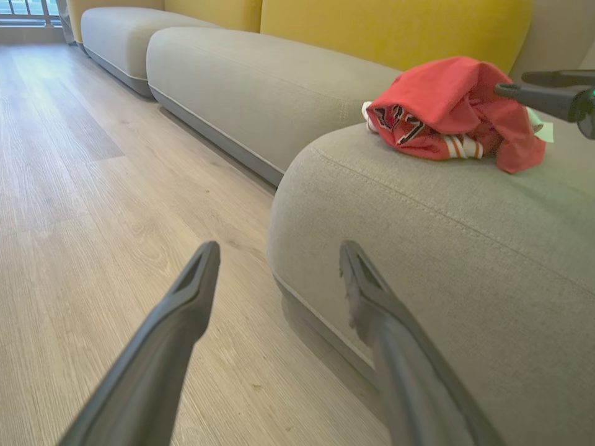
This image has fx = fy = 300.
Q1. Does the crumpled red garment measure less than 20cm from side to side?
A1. yep

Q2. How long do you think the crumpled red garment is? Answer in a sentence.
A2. The real-world length of the crumpled red garment comes to approximately 15.9cm.

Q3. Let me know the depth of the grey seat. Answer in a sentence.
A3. Relative to the camera, the grey seat sits at a depth of 27.4cm.

